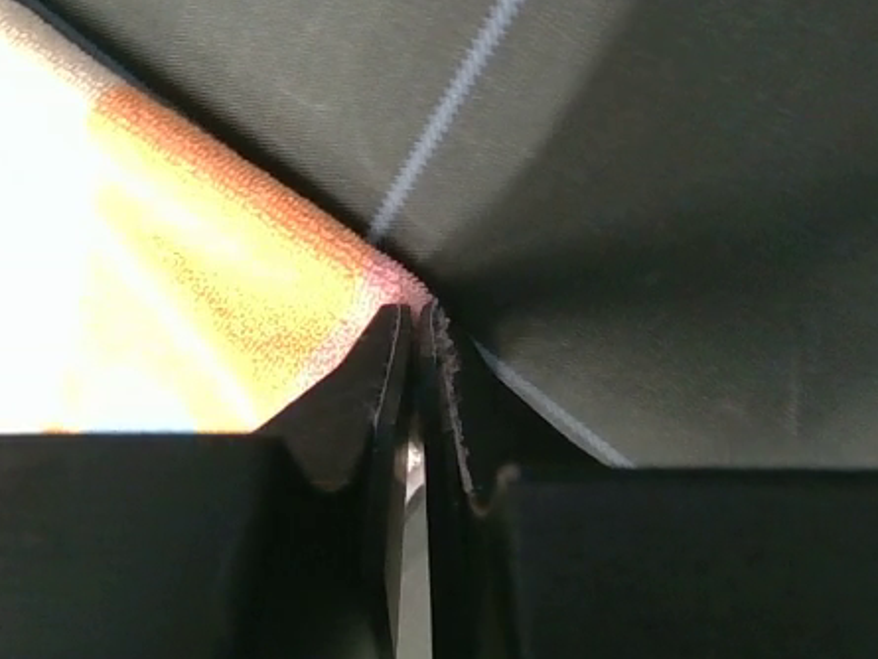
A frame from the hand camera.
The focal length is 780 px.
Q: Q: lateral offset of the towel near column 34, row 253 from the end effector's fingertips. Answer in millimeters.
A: Left by 95 millimeters.
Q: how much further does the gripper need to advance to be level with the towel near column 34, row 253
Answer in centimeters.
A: 3.5 centimeters.
